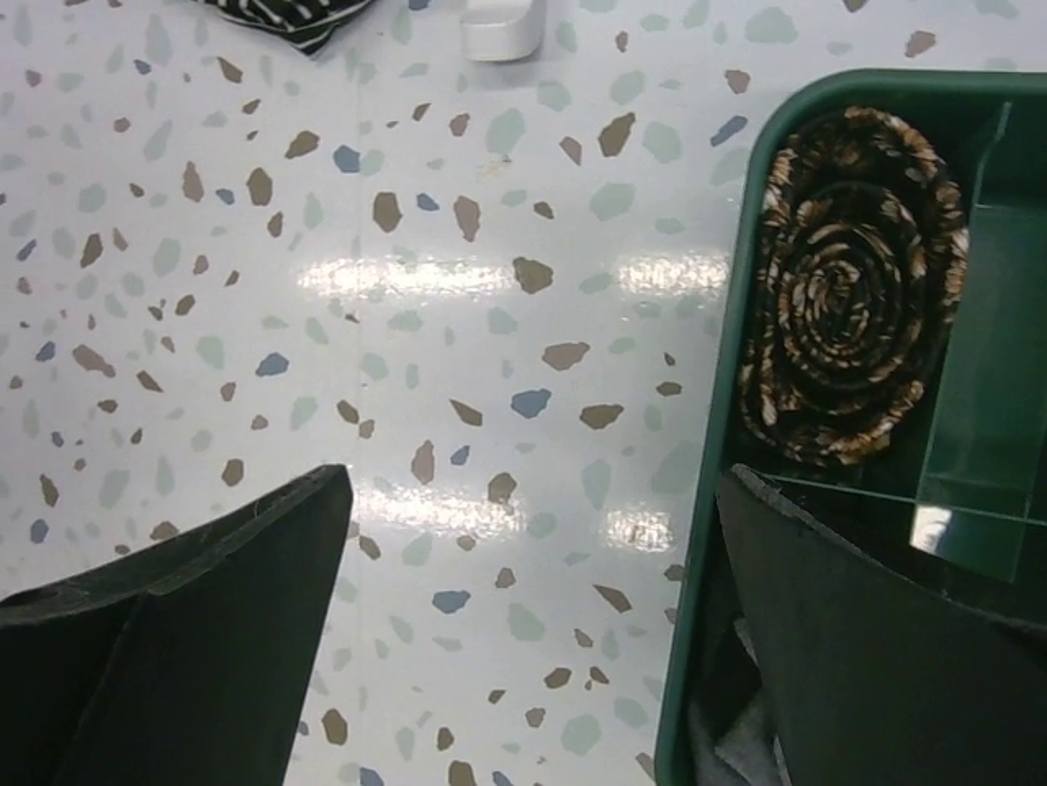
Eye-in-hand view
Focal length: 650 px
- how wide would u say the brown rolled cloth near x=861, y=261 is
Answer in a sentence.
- The width across the brown rolled cloth near x=861, y=261 works out to 2.2 inches.
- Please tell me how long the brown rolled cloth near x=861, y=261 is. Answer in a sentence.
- Taking its longest dimension, the brown rolled cloth near x=861, y=261 measures about 4.1 inches.
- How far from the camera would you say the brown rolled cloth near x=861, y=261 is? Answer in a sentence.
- The brown rolled cloth near x=861, y=261 is at a depth of 8.3 inches.
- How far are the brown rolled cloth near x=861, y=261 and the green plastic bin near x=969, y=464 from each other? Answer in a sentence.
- The brown rolled cloth near x=861, y=261 and the green plastic bin near x=969, y=464 sit about 3.8 inches from each other.
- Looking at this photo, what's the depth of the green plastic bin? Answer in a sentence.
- Seen from the camera, the green plastic bin lies at a depth of 9.6 inches.
